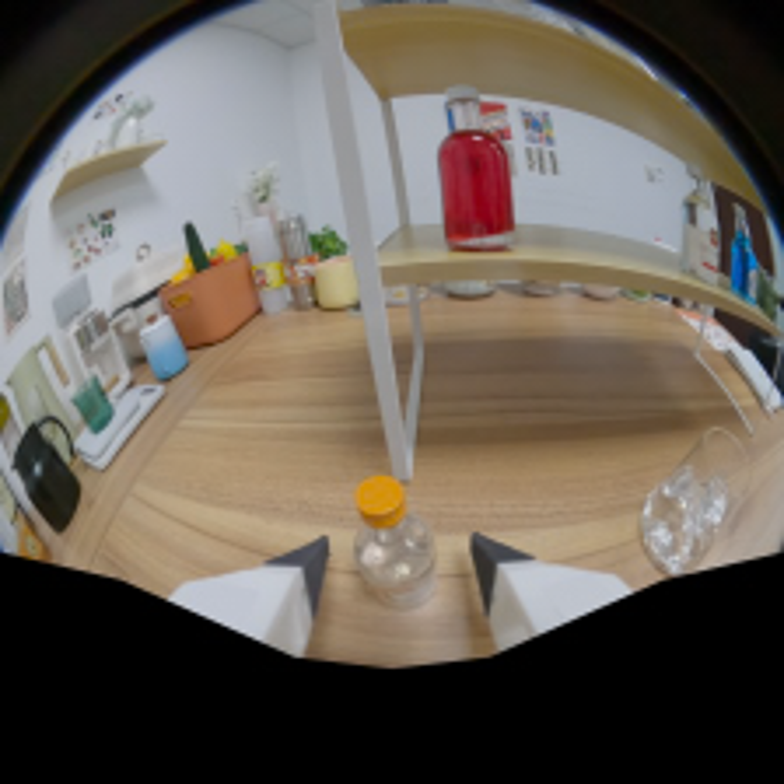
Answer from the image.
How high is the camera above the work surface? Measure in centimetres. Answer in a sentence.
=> The lens's height over the work surface is 18.9 centimeters.
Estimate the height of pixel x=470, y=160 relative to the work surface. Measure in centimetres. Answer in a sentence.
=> Relative to the work surface, the height of pixel x=470, y=160 is 20.9 centimeters.
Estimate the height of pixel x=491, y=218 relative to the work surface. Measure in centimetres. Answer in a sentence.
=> Relative to the work surface, the height of pixel x=491, y=218 is 17.7 centimeters.
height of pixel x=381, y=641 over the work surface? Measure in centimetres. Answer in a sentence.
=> Relative to the work surface, the height of pixel x=381, y=641 is 0.0 centimeters.
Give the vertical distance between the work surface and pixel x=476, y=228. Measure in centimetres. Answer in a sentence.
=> Measured up from the work surface, pixel x=476, y=228 is at 17.2 centimeters.
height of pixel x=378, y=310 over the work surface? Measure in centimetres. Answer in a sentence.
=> Pixel x=378, y=310 is 13.7 centimeters above the work surface.
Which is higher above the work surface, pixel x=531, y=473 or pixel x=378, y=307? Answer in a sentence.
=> The one that's higher is pixel x=378, y=307.
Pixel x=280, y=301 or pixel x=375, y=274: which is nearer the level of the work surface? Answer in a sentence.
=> Of pixel x=280, y=301 and pixel x=375, y=274, pixel x=280, y=301 is lower.
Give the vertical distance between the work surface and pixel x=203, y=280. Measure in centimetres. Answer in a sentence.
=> Relative to the work surface, the height of pixel x=203, y=280 is 13.6 centimeters.
